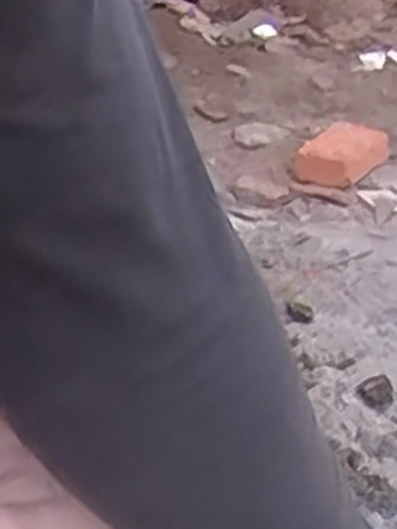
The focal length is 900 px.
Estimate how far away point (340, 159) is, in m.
1.26
